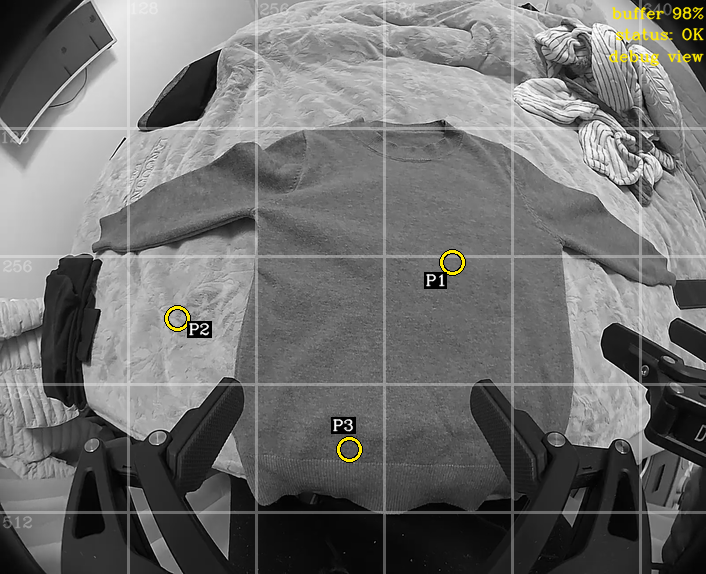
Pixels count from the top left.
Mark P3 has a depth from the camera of 23.5cm.
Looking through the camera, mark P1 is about 30.0cm away.
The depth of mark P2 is 30.1cm.
